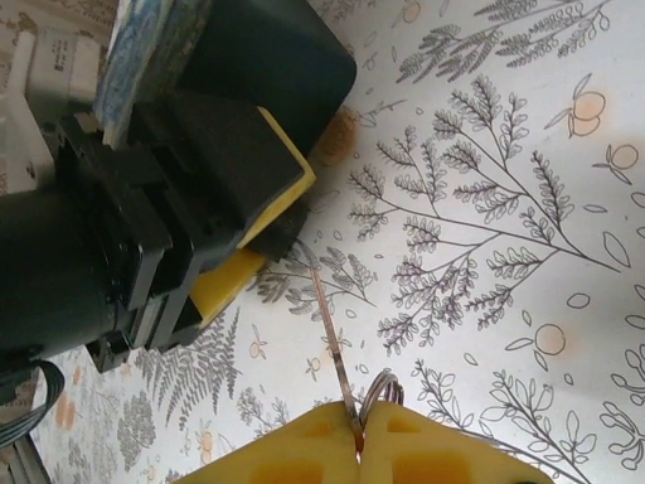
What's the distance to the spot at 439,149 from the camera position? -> Around 18.4 centimetres
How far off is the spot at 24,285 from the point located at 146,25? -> Around 16.2 centimetres
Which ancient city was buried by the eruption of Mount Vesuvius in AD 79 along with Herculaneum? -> Pompeii
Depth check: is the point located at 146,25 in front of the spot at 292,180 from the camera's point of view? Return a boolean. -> False
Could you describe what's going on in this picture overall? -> A wrist or gripper camera looks over a pale surface printed with leafy branches and small orange fruits. Yellow gripper fingers at the bottom edge meet near the end of a thin, brownish strip or stick. On the left is a bulky black mechanical device with yellow parts, with a dark object and something streaked with blue near the top.
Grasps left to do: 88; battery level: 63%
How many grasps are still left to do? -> There are 88 grasps left to do.
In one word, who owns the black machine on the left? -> Unknown
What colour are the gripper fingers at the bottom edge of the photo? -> Yellow
